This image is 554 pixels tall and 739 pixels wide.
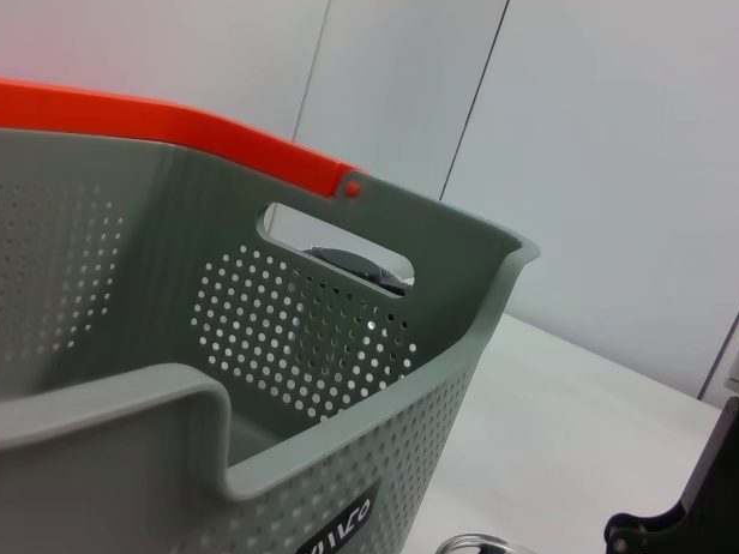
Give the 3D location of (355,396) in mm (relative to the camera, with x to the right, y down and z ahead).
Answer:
(-8, 73, 447)

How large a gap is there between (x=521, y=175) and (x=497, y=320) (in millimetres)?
648

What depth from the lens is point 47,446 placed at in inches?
4.49

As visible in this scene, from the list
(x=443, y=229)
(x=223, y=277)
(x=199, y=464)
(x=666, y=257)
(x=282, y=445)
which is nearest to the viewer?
(x=199, y=464)

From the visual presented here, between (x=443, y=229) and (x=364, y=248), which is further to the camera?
(x=364, y=248)

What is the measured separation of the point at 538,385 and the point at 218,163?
0.421 metres

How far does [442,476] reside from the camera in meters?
0.511

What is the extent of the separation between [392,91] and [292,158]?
0.339 metres

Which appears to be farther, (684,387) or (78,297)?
(684,387)

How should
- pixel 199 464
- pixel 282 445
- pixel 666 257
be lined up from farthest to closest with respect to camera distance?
pixel 666 257
pixel 282 445
pixel 199 464

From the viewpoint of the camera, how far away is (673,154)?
85.8 cm

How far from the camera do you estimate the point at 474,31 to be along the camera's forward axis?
2.890 feet

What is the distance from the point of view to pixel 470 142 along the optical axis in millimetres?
961

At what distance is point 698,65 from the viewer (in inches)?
32.83

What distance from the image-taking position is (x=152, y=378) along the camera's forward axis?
0.131 meters

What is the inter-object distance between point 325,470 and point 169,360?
0.993 feet

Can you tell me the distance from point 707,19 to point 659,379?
16.49 inches

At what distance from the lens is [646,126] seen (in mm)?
867

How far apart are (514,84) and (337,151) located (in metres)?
0.323

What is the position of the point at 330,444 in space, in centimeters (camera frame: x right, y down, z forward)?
(-1.1, 4.7, 20.6)

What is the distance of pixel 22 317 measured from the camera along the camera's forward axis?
420 millimetres

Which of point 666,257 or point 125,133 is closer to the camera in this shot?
point 125,133

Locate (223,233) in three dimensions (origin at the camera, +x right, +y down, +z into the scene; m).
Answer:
(-0.095, -0.028, 0.474)
